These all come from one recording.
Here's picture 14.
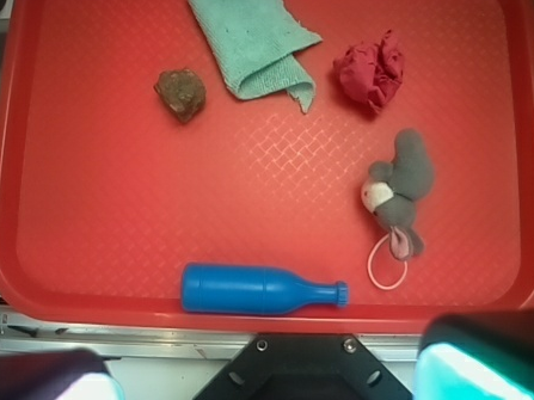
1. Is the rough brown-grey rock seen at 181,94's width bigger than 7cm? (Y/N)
N
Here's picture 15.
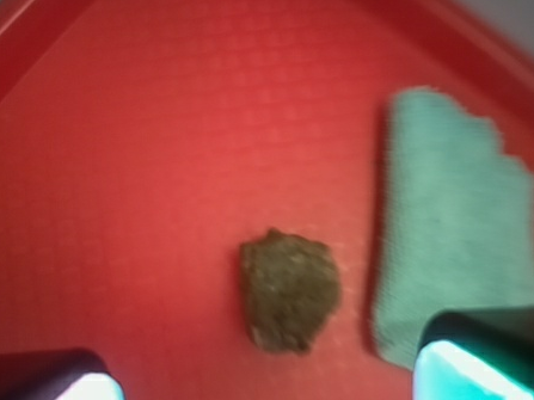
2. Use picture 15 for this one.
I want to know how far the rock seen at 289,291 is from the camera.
Roughly 12.2cm from the viewpoint.
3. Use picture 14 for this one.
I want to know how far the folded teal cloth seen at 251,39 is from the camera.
Roughly 27.2cm.
